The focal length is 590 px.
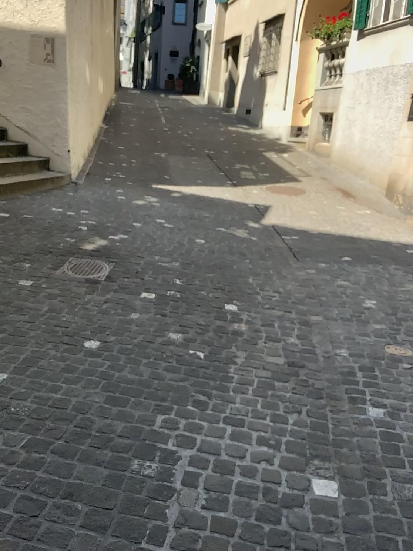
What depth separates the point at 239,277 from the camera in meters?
4.86

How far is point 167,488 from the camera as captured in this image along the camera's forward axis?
6.98 ft

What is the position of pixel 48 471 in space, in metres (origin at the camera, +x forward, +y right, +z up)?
(2.13, -0.58, -0.72)

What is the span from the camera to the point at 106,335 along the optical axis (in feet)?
11.0

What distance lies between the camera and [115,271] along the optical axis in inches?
180

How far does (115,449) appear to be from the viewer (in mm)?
2317

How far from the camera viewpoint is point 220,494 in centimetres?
213

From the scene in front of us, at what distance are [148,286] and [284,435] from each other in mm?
2028

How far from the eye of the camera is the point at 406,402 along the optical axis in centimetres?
298

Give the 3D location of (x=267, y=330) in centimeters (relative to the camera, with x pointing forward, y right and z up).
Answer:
(380, 39, -35)

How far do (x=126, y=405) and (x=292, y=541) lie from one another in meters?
1.01

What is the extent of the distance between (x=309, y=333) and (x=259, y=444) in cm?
146

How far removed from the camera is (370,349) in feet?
11.9

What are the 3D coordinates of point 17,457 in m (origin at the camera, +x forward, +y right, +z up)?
(2.19, -0.70, -0.68)

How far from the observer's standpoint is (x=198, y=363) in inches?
125
